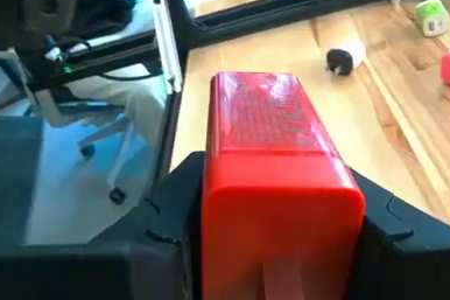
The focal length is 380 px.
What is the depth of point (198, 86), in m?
0.505
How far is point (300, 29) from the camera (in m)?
0.544
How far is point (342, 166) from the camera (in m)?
0.069
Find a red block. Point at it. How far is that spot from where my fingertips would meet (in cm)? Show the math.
Where the fingertips would meet: at (262, 163), depth ~ 10.9 cm
Red block: at (283, 206), depth ~ 6.2 cm
Ahead = object depth - fingertip depth = 6.2 - 10.9 = -4.7 cm
Right of the fingertips ~ -0.1 cm
Down from the fingertips ~ -0.1 cm
Distance = sqrt(ahead**2 + right**2 + down**2) = sqrt((-4.7)**2 + (-0.1)**2 + (-0.1)**2) = 4.7 cm
